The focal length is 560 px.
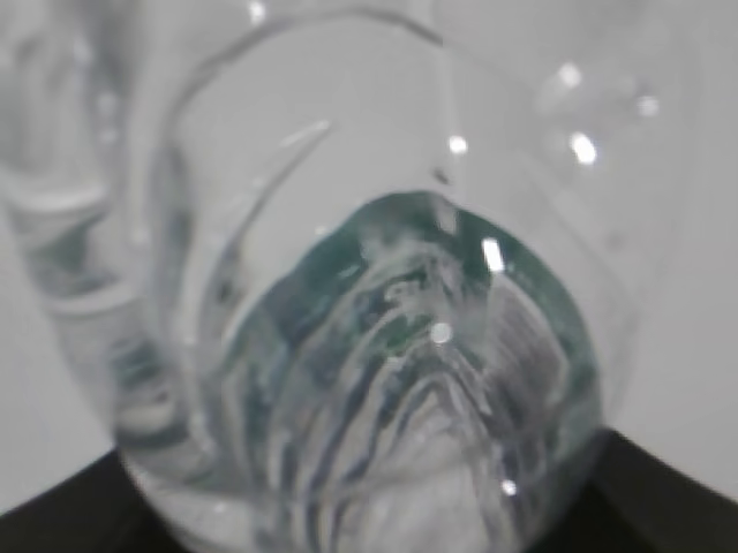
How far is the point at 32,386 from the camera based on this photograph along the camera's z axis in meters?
0.305

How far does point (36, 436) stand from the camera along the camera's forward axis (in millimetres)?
306

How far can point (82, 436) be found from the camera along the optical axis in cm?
33.2

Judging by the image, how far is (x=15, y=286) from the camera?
295mm

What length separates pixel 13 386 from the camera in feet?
0.966

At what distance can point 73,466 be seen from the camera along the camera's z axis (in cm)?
32.7

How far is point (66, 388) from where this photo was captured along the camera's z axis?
1.059 feet
